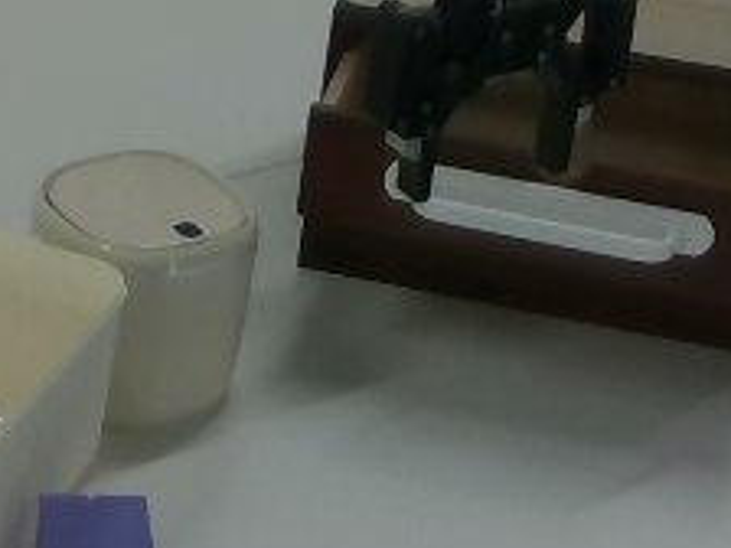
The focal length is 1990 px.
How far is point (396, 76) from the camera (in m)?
0.943
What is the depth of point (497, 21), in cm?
95.5
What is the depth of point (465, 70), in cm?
95.7
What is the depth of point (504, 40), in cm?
95.3
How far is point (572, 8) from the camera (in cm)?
97.4
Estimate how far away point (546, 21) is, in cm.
96.2
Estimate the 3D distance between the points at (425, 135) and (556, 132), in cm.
9.3
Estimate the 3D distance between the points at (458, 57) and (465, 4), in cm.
2.9
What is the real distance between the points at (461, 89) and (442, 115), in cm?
1.7
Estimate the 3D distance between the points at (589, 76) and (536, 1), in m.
0.069
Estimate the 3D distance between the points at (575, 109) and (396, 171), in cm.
10.2
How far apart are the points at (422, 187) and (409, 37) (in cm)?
8.6
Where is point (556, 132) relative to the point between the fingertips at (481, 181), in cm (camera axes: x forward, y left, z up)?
0.5, -3.9, 2.6
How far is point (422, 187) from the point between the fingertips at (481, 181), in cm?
4.7
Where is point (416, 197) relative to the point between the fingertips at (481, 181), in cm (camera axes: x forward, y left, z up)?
-2.8, 3.7, -1.1
